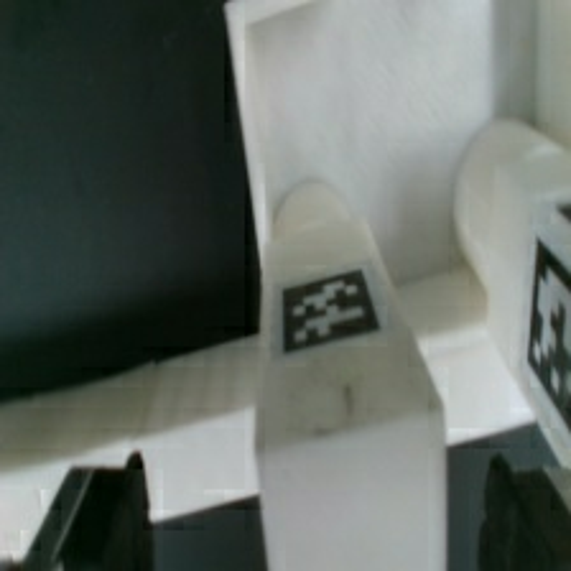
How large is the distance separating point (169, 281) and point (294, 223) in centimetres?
5.2

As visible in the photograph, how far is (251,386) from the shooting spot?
0.139m

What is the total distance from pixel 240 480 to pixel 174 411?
26mm

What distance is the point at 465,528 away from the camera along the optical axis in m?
0.181

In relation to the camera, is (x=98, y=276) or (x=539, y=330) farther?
(x=98, y=276)

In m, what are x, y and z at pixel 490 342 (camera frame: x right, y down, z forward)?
(0.064, 0.011, 0.129)

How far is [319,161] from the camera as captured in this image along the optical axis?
14.1 cm

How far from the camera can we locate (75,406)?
15.1cm

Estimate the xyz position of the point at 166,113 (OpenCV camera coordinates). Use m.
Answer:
(-0.042, -0.032, 0.138)

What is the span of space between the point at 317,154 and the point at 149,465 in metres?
0.082

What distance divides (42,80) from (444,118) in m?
0.136

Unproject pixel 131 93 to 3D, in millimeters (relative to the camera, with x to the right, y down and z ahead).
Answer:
(-53, -35, 136)

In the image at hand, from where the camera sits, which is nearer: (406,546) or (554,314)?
(406,546)

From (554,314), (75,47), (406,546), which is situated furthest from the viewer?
(75,47)

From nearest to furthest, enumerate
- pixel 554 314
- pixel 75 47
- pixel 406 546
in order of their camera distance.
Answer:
1. pixel 406 546
2. pixel 554 314
3. pixel 75 47

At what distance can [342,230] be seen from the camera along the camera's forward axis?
0.377 feet

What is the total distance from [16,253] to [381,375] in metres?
0.139

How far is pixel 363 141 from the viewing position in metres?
0.140

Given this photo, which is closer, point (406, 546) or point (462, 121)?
point (406, 546)

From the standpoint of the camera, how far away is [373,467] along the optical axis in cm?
6.4

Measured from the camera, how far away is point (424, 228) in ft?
0.484

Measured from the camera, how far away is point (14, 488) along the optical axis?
13.6 centimetres

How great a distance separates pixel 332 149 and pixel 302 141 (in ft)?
0.035
